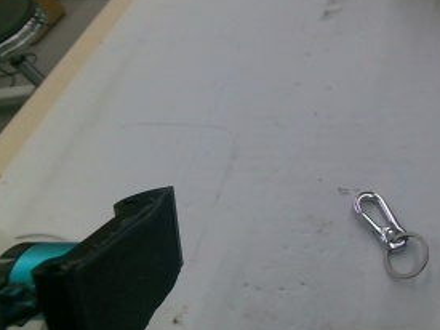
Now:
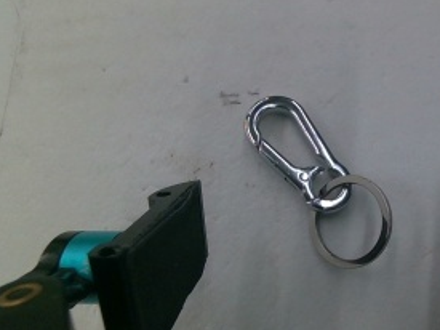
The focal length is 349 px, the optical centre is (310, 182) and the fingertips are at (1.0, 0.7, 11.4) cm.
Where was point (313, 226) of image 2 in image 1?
[385, 257]
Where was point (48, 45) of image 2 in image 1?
[248, 156]
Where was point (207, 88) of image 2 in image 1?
[331, 185]
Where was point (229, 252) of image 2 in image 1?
[338, 268]
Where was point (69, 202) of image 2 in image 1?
[251, 235]
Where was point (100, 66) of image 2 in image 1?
[274, 169]
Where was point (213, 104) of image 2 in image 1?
[334, 193]
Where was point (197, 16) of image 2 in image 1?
[328, 150]
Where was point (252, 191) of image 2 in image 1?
[352, 238]
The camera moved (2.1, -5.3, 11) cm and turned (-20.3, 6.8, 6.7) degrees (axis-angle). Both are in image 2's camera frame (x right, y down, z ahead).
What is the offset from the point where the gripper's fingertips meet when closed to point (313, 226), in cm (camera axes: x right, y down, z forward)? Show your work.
In image 1: (385, 257)
Lens distortion: small
Corrected for the turn = (385, 257) rotated by (20.3, -6.8, -6.7) degrees = (343, 125)
Disparity in y = 125 − 226 = -101 px
Pixels from centre = 125 − 182 = -57 px
Depth = (focal length × move down − pixels from centre × move ahead) ÷ disparity = (349 × (-5.3) − (-57) × 11) ÷ (-101) = (-1849.7 − (-627)) ÷ (-101) = -1222.7 ÷ (-101) = 12.1 cm
Right of the camera = (x − centre x) × depth ÷ focal length = (313 − 310) × 12.1 ÷ 349 = 0.1 cm
Down from the camera = (y − centre y) × depth ÷ focal length = (226 − 182) × 12.1 ÷ 349 = 1.5 cm
Offset = (right, down, depth) − fingertips = (0.1, 1.5, 12.1) − (1.0, 0.7, 11.4) = (-0.9, 0.8, 0.7) cm
Between the fingers? yes
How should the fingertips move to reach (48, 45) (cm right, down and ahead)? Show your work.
In image 1: (248, 156)
Lens distortion: small
Corrected for the turn = (248, 156) rotated by (20.3, -6.8, -6.7) degrees = (185, 31)
Disparity in x = 185 − 48 = 137 px
Pixels from centre = 185 − 310 = -125 px
Depth = (focal length × move right − pixels from centre × move ahead) ÷ disparity = (349 × 2.1 − (-125) × 11) ÷ 137 = (732.9 − (-1375)) ÷ 137 = 2107.9 ÷ 137 = 15.4 cm
Right of the camera = (x − centre x) × depth ÷ focal length = (48 − 310) × 15.4 ÷ 349 = -11.6 cm
Down from the camera = (y − centre y) × depth ÷ focal length = (45 − 182) × 15.4 ÷ 349 = -6.0 cm
Offset = (right, down, depth) − fingertips = (-11.6, -6.0, 15.4) − (1.0, 0.7, 11.4) = (-12.6, -6.7, 4.0) cm
Between the fingers? no
